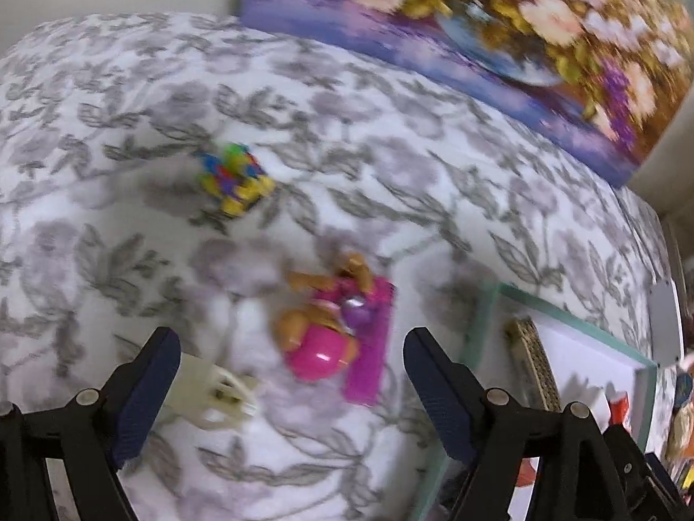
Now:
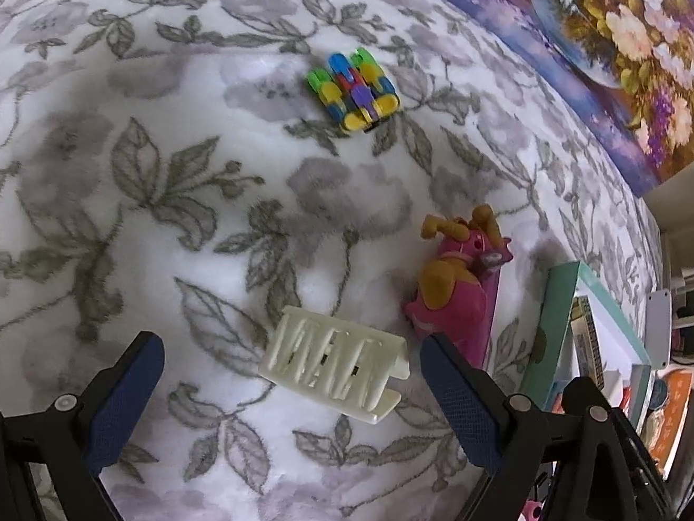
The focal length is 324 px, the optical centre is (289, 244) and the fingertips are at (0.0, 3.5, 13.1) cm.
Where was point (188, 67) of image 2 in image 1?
[123, 181]
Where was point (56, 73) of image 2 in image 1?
[40, 190]
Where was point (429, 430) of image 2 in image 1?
[326, 459]
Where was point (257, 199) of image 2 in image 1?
[164, 277]
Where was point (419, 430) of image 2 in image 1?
[314, 459]
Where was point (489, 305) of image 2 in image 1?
[377, 344]
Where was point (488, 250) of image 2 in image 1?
[353, 295]
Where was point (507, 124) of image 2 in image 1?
[408, 165]
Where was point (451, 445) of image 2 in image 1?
[357, 476]
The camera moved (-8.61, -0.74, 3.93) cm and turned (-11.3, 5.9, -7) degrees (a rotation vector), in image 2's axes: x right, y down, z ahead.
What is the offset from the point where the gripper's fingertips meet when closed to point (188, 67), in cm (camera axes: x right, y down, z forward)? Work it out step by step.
Match in image 1: (123, 181)
Lens distortion: too large to triangulate
Depth by eye ~ 15.0 cm
Right of the camera ~ -5.5 cm
Down from the camera ~ -9.6 cm
From the fingertips = (right, down, depth) - fingertips = (-5.5, -9.6, 15.0) - (0.0, 3.5, 13.1) = (-5.5, -13.1, 1.9) cm
Is that point where the fingertips would close? no
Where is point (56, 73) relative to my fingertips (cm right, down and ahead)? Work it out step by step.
Match in image 1: (40, 190)
Lens distortion: too large to triangulate
Depth by eye ~ 14.4 cm
Right of the camera ~ -14.8 cm
Down from the camera ~ -10.9 cm
From the fingertips = (right, down, depth) - fingertips = (-14.8, -10.9, 14.4) - (0.0, 3.5, 13.1) = (-14.8, -14.4, 1.3) cm
Is that point where the fingertips would close? no
